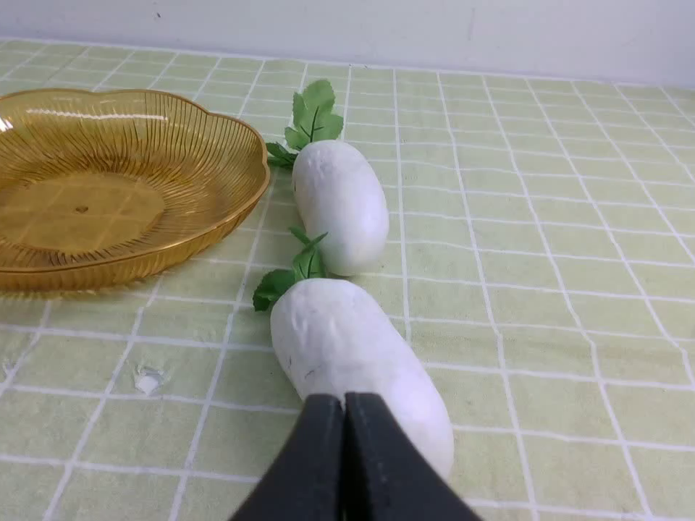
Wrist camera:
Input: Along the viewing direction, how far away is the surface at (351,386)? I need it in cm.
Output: Looks like 26 cm.
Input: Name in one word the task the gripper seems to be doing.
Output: grasping
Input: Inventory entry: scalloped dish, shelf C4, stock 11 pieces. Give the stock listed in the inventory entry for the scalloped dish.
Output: 11 pieces
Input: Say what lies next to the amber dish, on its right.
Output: two white, leafy-topped vegetable-like objects
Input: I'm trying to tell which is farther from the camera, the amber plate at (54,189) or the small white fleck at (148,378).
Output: The amber plate sits farther back.
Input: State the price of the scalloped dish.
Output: I can't tell its price from the photo.
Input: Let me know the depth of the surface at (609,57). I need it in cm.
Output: 73 cm or so.
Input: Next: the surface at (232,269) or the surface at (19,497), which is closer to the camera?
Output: The surface at (19,497) is in front.
